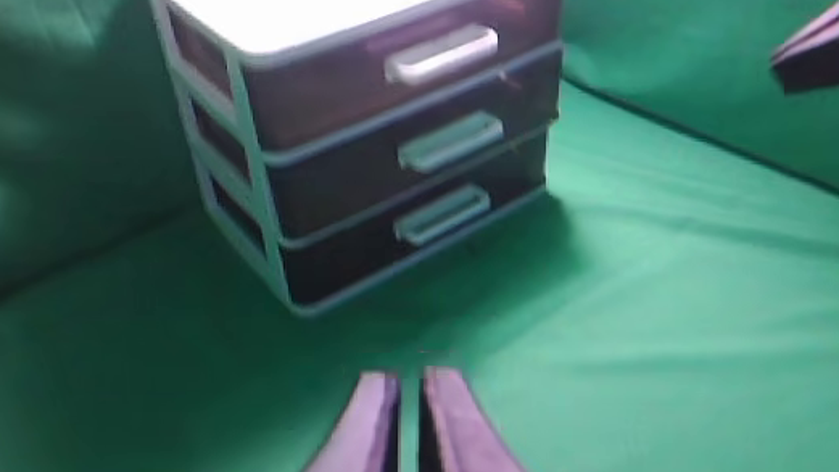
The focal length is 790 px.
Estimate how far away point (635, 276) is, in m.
0.801
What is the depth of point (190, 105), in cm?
81.1
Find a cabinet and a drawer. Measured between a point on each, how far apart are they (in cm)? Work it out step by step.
Cabinet: at (367, 89), depth ≈ 67.0 cm
Drawer: at (414, 57), depth ≈ 66.7 cm
Offset across the image ≈ 4.8 cm
Depth offset = 67.0 - 66.7 = 0.3 cm
Distance = √(offset across the image² + depth offset²) = √(4.8² + 0.3²) = 4.8 cm
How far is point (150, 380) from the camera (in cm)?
73.1
